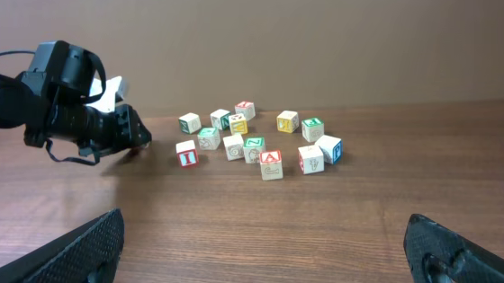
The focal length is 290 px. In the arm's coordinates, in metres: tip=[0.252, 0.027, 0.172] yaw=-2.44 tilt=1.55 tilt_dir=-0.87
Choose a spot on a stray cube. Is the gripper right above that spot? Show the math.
Stray cube: pixel (330, 144)
Where the gripper would land: below the image
Error right in the image ≈ 0.081 m
Error up in the image ≈ 0.308 m
Image right, in the arm's axes = (cos(yaw), sin(yaw)) = (cos(-2.44), sin(-2.44)) = (-0.764, -0.645)
Image up, in the arm's axes = (-sin(yaw), cos(yaw)) = (0.645, -0.764)
Move = error right × image right + error up × image up = 0.081 × (-0.764, -0.645) + 0.308 × (0.645, -0.764) = (0.137, -0.288) m
Goal = tip + move = (0.252, 0.027) + (0.137, -0.288) = (0.389, -0.261) m
Length of the move = √(0.137² + (-0.288)²) = 0.319 m
Lined up (within 0.02 m)? 0.319 ≥ 0.02, so no
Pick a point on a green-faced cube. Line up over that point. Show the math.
Green-faced cube: pixel (254, 146)
Where the gripper would land: below the image
Error right in the image ≈ -0.035 m
Error up in the image ≈ 0.324 m
Image right, in the arm's axes = (cos(yaw), sin(yaw)) = (cos(-2.44), sin(-2.44)) = (-0.764, -0.645)
Image up, in the arm's axes = (-sin(yaw), cos(yaw)) = (0.645, -0.764)
Move = error right × image right + error up × image up = -0.035 × (-0.764, -0.645) + 0.324 × (0.645, -0.764) = (0.236, -0.225) m
Goal = tip + move = (0.252, 0.027) + (0.236, -0.225) = (0.488, -0.198) m
Length of the move = √(0.236² + (-0.225)²) = 0.326 m
Lined up before the move (within 0.02 m)? 0.326 ≥ 0.02, so no
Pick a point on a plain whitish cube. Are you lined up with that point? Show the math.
Plain whitish cube: pixel (312, 163)
Where the gripper would land: below the image
Error right in the image ≈ 0.050 m
Error up in the image ≈ 0.279 m
Image right, in the arm's axes = (cos(yaw), sin(yaw)) = (cos(-2.44), sin(-2.44)) = (-0.764, -0.645)
Image up, in the arm's axes = (-sin(yaw), cos(yaw)) = (0.645, -0.764)
Move = error right × image right + error up × image up = 0.050 × (-0.764, -0.645) + 0.279 × (0.645, -0.764) = (0.142, -0.245) m
Goal = tip + move = (0.252, 0.027) + (0.142, -0.245) = (0.394, -0.218) m
Length of the move = √(0.142² + (-0.245)²) = 0.283 m
Lined up (within 0.02 m)? 0.283 ≥ 0.02, so no
